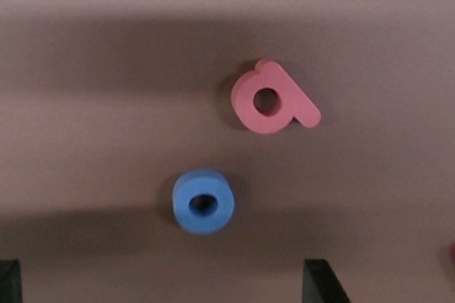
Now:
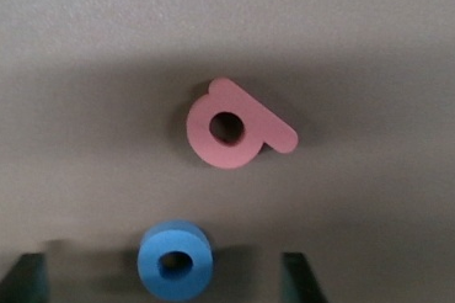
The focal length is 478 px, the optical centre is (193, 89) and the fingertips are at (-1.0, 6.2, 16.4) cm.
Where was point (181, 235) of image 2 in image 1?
[211, 182]
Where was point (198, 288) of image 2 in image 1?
[220, 224]
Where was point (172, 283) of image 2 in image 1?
[199, 219]
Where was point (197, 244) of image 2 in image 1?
[223, 190]
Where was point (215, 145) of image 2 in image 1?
[255, 114]
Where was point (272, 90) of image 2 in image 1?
[305, 72]
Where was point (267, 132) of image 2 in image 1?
[298, 109]
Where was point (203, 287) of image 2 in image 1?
[224, 224]
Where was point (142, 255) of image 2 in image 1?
[177, 195]
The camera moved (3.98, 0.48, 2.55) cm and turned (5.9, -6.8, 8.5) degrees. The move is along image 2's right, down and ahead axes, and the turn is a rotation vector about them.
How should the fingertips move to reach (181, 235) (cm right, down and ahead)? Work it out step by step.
In image 1: (211, 182)
Lens distortion: small
Corrected for the turn = (211, 182) rotated by (-5.9, 6.8, -8.5) degrees = (287, 228)
Disparity in x = 287 − 181 = 106 px
Pixels from centre = 287 − 193 = 94 px
Depth = (focal length × move right − pixels from centre × move ahead) ÷ disparity = (478 × 3.98 − 94 × 2.55) ÷ 106 = (1902.44 − 239.7) ÷ 106 = 1662.74 ÷ 106 = 15.7 cm
Right of the camera = (x − centre x) × depth ÷ focal length = (181 − 193) × 15.7 ÷ 478 = -0.4 cm
Down from the camera = (y − centre y) × depth ÷ focal length = (235 − 89) × 15.7 ÷ 478 = 4.8 cm
Offset = (right, down, depth) − fingertips = (-0.4, 4.8, 15.7) − (-1.0, 6.2, 16.4) = (0.6, -1.4, -0.7) cm
Between the fingers? maybe
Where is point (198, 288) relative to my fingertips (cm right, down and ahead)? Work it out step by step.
In image 1: (220, 224)
Lens distortion: small
Corrected for the turn = (220, 224) rotated by (-5.9, 6.8, -8.5) degrees = (304, 271)
Disparity in x = 304 − 198 = 106 px
Pixels from centre = 304 − 193 = 111 px
Depth = (focal length × move right − pixels from centre × move ahead) ÷ disparity = (478 × 3.98 − 111 × 2.55) ÷ 106 = (1902.44 − 283.05) ÷ 106 = 1619.39 ÷ 106 = 15.3 cm
Right of the camera = (x − centre x) × depth ÷ focal length = (198 − 193) × 15.3 ÷ 478 = 0.2 cm
Down from the camera = (y − centre y) × depth ÷ focal length = (288 − 89) × 15.3 ÷ 478 = 6.4 cm
Offset = (right, down, depth) − fingertips = (0.2, 6.4, 15.3) − (-1.0, 6.2, 16.4) = (1.2, 0.2, -1.1) cm
Between the fingers? yes
